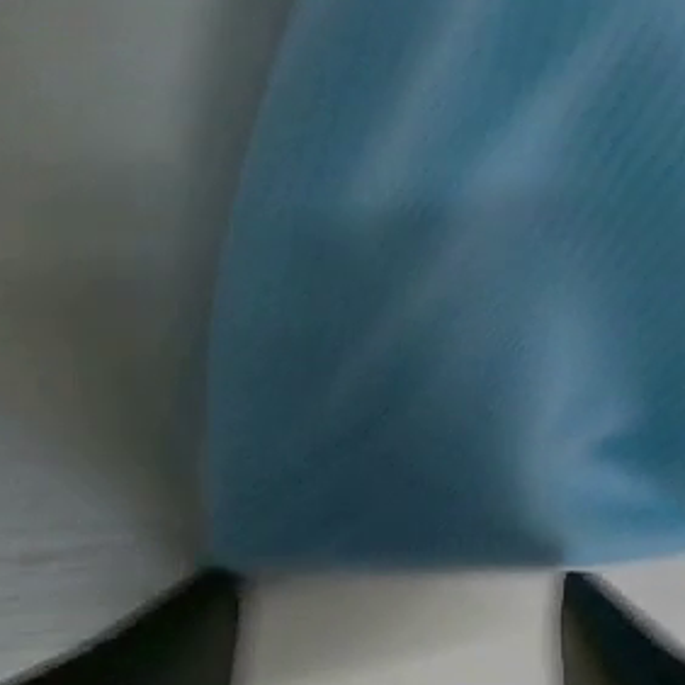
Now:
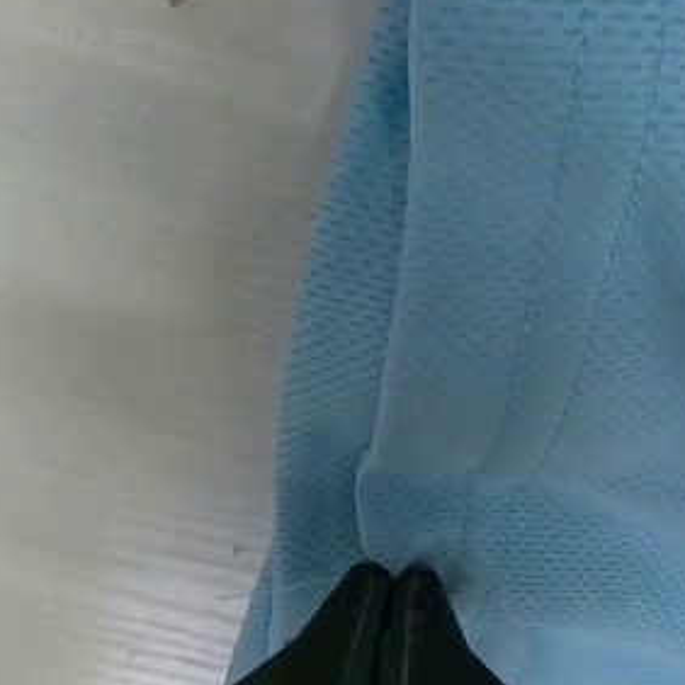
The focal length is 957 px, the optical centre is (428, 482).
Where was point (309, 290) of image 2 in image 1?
moved
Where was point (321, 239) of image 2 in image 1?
moved
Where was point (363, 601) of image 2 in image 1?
on the gripper
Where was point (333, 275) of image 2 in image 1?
moved
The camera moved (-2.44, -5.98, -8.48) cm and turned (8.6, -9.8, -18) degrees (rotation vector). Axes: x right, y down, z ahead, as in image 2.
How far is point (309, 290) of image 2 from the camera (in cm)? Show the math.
In image 1: it moved, so can't triangulate
Depth ≈ 11.9 cm
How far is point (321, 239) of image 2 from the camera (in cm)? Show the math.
In image 1: it moved, so can't triangulate
Depth ≈ 11.5 cm
